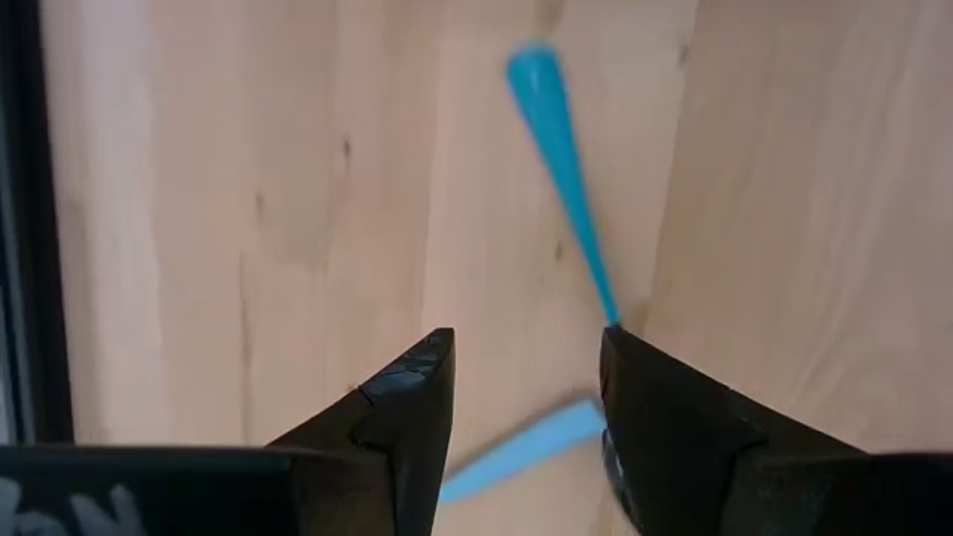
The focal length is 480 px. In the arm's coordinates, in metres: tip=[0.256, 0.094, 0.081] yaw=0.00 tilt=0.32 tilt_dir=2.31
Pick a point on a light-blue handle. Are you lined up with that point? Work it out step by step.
Light-blue handle: at (533, 75)
Spot straight below the gripper: (554, 294)
Error right in the image ~ -0.009 m
Error up in the image ~ 0.087 m
Image right, in the arm's axes = (cos(yaw), sin(yaw)) = (cos(0.00), sin(0.00)) = (1.000, 0.000)
Image up, in the arm's axes = (-sin(yaw), cos(yaw)) = (0.000, 1.000)
Move = error right * image right + error up * image up = -0.009 * (1.000, 0.000) + 0.087 * (0.000, 1.000) = (-0.009, 0.087) m
Goal = tip + move = (0.256, 0.094) + (-0.009, 0.087) = (0.247, 0.181) m
Distance to move = sqrt((-0.009)**2 + 0.087**2) = 0.087 m
Lined up (within 0.02 m)? 0.087 >= 0.02, so no
